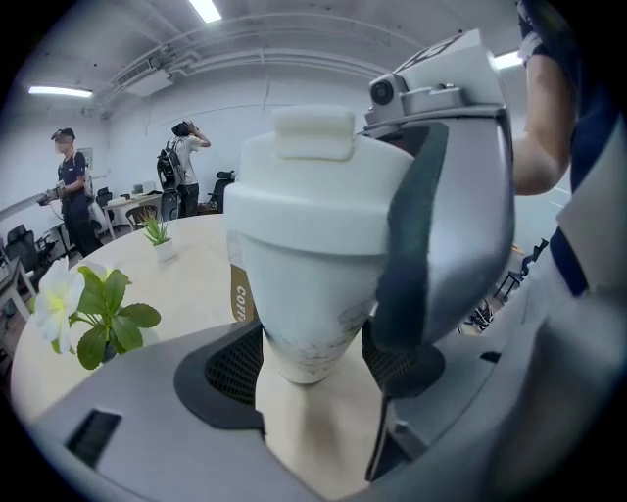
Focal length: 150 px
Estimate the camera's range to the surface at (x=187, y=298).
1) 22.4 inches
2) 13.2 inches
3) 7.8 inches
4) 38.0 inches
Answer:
3
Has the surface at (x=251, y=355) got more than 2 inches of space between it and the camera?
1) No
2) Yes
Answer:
2
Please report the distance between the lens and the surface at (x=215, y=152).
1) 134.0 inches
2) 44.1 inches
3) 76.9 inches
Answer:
3
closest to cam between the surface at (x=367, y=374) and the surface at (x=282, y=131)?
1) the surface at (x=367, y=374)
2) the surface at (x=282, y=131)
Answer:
2
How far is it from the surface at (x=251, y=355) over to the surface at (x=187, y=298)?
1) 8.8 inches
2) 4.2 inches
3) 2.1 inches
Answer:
1
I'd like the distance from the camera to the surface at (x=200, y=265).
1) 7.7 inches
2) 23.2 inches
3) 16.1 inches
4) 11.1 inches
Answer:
4
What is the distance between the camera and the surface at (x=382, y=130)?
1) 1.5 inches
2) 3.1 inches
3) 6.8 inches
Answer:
2
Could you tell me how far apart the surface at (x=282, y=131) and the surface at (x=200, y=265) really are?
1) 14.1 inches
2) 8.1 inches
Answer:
1
